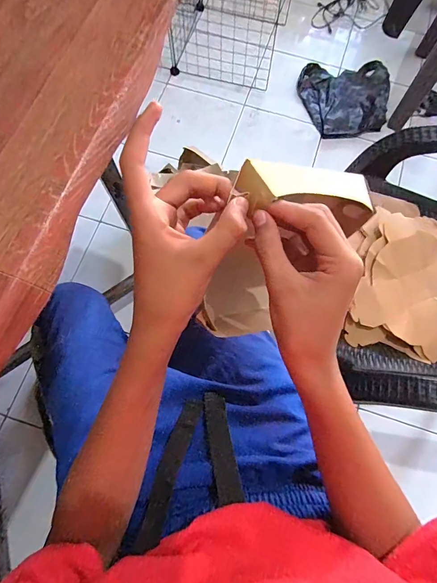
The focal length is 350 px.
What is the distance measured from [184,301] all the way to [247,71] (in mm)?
1286

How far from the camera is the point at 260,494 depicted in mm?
351

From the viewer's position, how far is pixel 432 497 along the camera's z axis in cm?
94.3

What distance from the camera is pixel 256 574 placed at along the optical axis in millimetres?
279

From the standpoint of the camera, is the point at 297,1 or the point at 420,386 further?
the point at 297,1

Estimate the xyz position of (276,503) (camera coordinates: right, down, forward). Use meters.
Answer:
(0.057, 0.207, 0.350)

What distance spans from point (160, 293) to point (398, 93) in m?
1.532

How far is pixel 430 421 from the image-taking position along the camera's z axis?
3.250 ft

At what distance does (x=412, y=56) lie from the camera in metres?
1.411

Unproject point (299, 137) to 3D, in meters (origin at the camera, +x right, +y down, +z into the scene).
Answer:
(0.298, -0.565, 1.260)

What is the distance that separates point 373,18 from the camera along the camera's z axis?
4.672 feet

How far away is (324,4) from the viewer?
1.448 m

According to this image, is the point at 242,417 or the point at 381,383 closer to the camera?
the point at 242,417

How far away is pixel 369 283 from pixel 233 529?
53.9 centimetres

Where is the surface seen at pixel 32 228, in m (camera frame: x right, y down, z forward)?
(-0.155, -0.053, 0.297)

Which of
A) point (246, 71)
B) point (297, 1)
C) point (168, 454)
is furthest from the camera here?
point (297, 1)

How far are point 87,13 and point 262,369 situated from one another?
1.432 feet

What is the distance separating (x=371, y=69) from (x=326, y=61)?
0.178 meters

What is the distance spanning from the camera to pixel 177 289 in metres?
0.256

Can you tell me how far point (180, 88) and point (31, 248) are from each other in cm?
123.3

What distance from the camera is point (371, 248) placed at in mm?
717

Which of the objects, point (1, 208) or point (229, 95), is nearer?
point (1, 208)

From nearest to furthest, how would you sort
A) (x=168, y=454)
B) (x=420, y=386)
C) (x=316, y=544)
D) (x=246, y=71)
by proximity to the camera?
(x=316, y=544)
(x=168, y=454)
(x=420, y=386)
(x=246, y=71)
